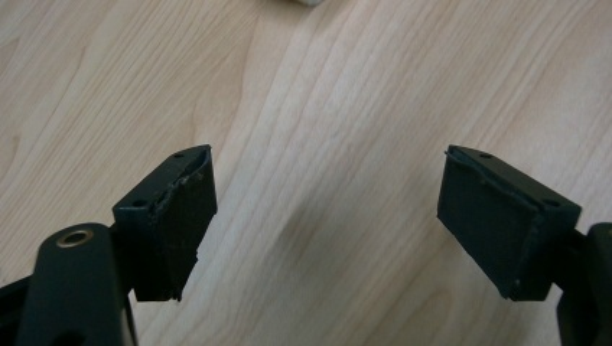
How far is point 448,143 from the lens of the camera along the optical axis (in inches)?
4.64

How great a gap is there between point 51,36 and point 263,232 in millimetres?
197

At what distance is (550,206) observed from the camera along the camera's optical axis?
0.062m

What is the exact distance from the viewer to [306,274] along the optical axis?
0.119m

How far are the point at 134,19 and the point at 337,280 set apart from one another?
7.26 inches

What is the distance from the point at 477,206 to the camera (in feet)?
0.261

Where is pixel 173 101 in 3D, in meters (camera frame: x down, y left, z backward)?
(-0.036, 0.067, -0.158)

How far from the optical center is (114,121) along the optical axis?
165mm

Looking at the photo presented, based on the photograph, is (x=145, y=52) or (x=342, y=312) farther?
(x=145, y=52)

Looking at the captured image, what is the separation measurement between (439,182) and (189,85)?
4.94 inches

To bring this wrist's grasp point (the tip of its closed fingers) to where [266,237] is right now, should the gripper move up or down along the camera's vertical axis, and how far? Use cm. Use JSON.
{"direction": "down", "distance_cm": 3.0}

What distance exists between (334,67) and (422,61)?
0.037 meters

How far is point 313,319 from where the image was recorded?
0.114 meters

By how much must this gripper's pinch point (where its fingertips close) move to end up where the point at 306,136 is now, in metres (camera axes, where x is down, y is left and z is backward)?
(-0.011, 0.004, -0.026)

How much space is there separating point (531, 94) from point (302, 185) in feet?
0.303

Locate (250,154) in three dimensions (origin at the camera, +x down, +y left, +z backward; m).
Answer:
(-0.008, 0.025, -0.138)

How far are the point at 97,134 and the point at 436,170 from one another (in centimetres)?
16.8

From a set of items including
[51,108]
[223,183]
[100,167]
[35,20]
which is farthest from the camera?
[35,20]

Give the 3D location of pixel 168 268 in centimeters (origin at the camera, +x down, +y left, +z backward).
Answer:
(2.1, 3.1, -7.0)

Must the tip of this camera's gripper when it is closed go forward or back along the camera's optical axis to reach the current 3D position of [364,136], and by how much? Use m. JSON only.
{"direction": "forward", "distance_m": 0.019}

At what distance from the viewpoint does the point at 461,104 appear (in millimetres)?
120

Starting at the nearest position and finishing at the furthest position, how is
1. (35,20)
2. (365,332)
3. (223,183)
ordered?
(365,332)
(223,183)
(35,20)

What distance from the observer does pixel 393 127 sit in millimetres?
125

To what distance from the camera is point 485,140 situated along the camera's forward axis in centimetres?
11.5

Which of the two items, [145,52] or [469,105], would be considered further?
[145,52]

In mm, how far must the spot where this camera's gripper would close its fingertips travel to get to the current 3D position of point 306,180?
23

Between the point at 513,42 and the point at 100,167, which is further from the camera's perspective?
the point at 100,167
